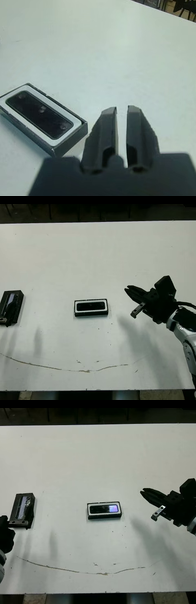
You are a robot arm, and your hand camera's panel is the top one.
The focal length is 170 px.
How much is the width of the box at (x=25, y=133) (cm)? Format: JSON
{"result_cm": 5.2}
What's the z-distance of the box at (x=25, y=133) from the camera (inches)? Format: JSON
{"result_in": 7.6}
